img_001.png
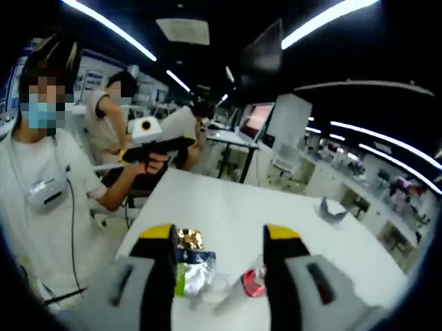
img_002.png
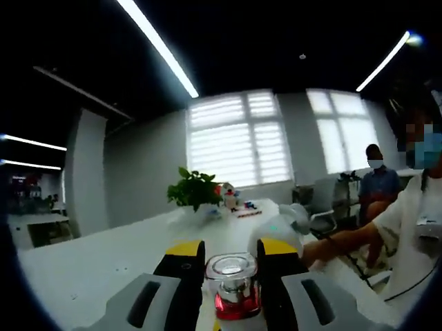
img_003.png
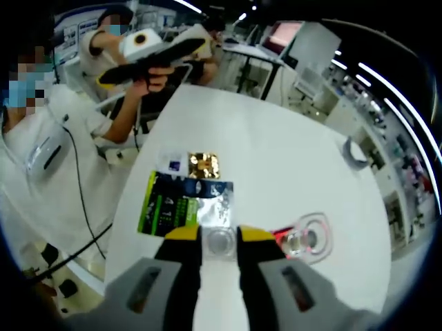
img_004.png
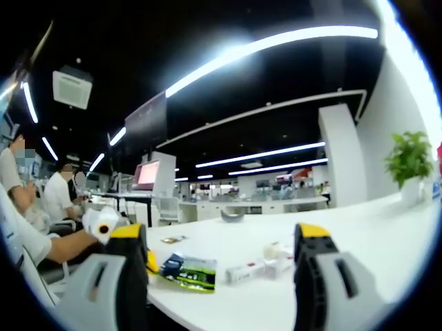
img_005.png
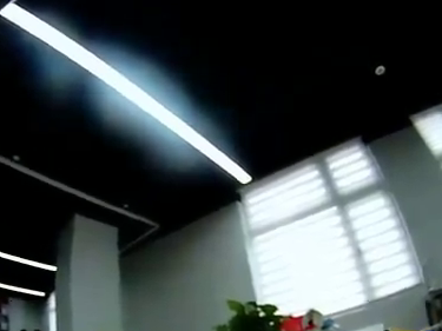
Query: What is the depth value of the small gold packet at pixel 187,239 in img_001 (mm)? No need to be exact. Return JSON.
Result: {"estimate_mm": 299}
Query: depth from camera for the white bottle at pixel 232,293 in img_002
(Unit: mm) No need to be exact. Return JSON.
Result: {"estimate_mm": 75}
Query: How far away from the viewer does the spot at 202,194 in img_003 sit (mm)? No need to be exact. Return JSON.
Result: {"estimate_mm": 249}
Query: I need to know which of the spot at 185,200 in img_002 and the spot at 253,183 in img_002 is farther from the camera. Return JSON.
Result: {"estimate": "spot at 253,183 in img_002"}
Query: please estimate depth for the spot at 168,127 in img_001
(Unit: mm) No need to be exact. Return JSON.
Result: {"estimate_mm": 1558}
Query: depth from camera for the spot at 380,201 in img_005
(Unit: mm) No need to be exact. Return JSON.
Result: {"estimate_mm": 2138}
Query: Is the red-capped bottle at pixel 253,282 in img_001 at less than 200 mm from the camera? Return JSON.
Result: {"estimate": true}
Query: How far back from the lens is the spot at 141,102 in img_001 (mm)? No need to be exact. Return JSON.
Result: {"estimate_mm": 4784}
